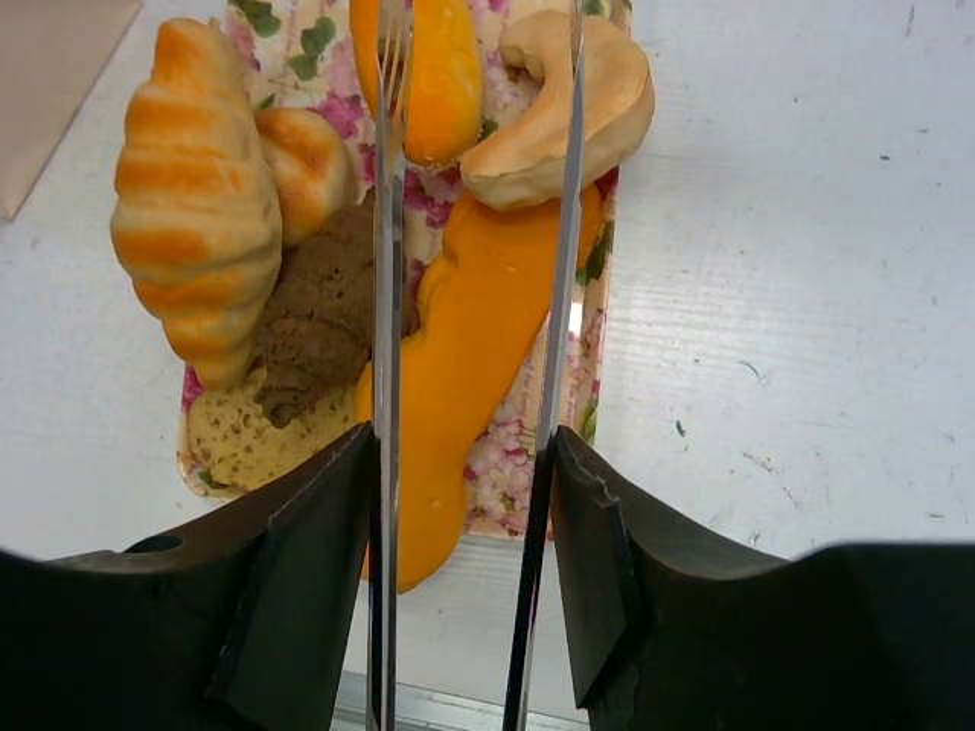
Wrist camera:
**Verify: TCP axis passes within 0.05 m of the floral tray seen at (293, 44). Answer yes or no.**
No

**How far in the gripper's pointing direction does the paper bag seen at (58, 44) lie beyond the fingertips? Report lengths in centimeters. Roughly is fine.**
25 cm more.

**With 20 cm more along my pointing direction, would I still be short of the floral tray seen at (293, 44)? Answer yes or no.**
Yes

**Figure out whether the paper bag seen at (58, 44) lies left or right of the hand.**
Left!

